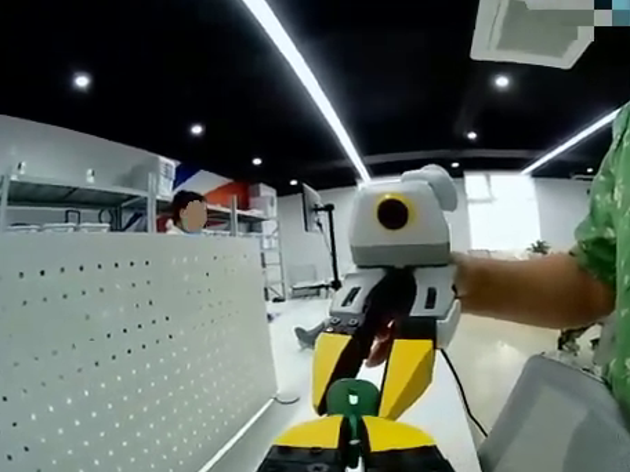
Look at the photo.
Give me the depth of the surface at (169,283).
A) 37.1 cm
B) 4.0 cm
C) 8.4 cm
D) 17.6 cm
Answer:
A) 37.1 cm
